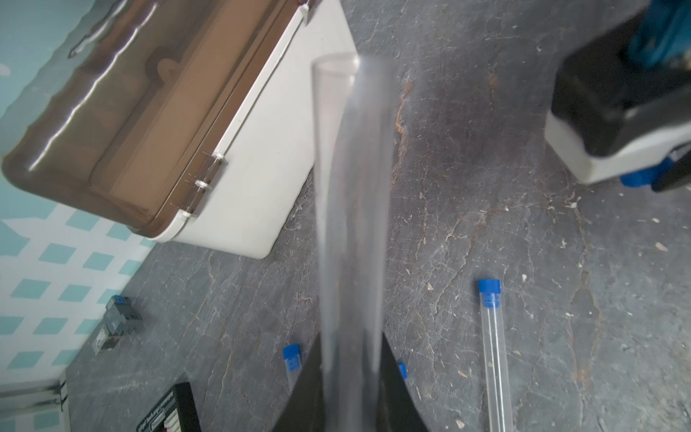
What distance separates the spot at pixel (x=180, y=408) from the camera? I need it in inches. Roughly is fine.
11 inches
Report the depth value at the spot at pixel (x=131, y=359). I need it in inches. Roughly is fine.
14 inches
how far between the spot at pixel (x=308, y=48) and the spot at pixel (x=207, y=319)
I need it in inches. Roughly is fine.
13 inches
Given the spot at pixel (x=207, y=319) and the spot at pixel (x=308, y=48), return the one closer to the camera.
the spot at pixel (x=308, y=48)
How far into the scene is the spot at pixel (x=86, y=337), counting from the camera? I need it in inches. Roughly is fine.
18 inches
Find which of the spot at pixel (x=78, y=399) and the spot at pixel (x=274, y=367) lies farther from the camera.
the spot at pixel (x=78, y=399)
